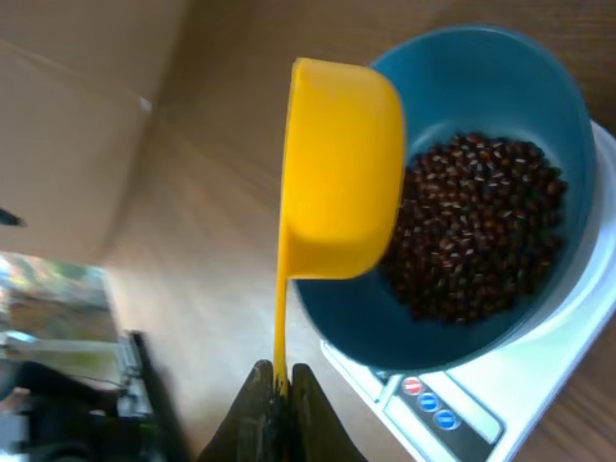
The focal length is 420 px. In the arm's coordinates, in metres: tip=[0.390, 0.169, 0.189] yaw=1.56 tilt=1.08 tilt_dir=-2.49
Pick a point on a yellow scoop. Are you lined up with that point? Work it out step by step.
Yellow scoop: pixel (344, 162)
Going straight down, the gripper lands at: (560, 380)
Offset right in the picture ~ 0.014 m (measured in the arm's xy plane; from this camera angle, the point appears left of the landing spot)
Offset up in the picture ~ 0.053 m
Picture right, in the arm's axes = (cos(yaw), sin(yaw)) = (cos(1.56), sin(1.56)) = (0.011, 1.000)
Picture up, in the arm's axes = (-sin(yaw), cos(yaw)) = (-1.000, 0.011)
Move = offset right * picture right + offset up * picture up = 0.014 * (0.011, 1.000) + 0.053 * (-1.000, 0.011) = (-0.053, 0.015) m
Target = tip + move = (0.390, 0.169) + (-0.053, 0.015) = (0.337, 0.184) m
Length of the move = sqrt((-0.053)**2 + 0.015**2) = 0.055 m
Lined up (within 0.02 m)? 0.055 >= 0.02, so no
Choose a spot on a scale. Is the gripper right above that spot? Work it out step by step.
Scale: pixel (461, 412)
Going straight down, the gripper lands at: (560, 380)
Offset right in the picture ~ -0.055 m
Offset up in the picture ~ -0.019 m
Picture right, in the arm's axes = (cos(yaw), sin(yaw)) = (cos(1.56), sin(1.56)) = (0.011, 1.000)
Picture up, in the arm's axes = (-sin(yaw), cos(yaw)) = (-1.000, 0.011)
Move = offset right * picture right + offset up * picture up = -0.055 * (0.011, 1.000) + (-0.019) * (-1.000, 0.011) = (0.018, -0.055) m
Target = tip + move = (0.390, 0.169) + (0.018, -0.055) = (0.408, 0.114) m
Length of the move = sqrt(0.018**2 + (-0.055)**2) = 0.058 m
Lined up (within 0.02 m)? 0.058 >= 0.02, so no
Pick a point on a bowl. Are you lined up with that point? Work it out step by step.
Bowl: pixel (480, 82)
Going straight down, the gripper lands at: (560, 380)
Offset right in the picture ~ 0.006 m (measured in the arm's xy plane; from this camera angle, the point appears left of the landing spot)
Offset up in the picture ~ 0.147 m
Picture right, in the arm's axes = (cos(yaw), sin(yaw)) = (cos(1.56), sin(1.56)) = (0.011, 1.000)
Picture up, in the arm's axes = (-sin(yaw), cos(yaw)) = (-1.000, 0.011)
Move = offset right * picture right + offset up * picture up = 0.006 * (0.011, 1.000) + 0.147 * (-1.000, 0.011) = (-0.147, 0.008) m
Target = tip + move = (0.390, 0.169) + (-0.147, 0.008) = (0.243, 0.177) m
Length of the move = sqrt((-0.147)**2 + 0.008**2) = 0.147 m
Lined up (within 0.02 m)? 0.147 >= 0.02, so no
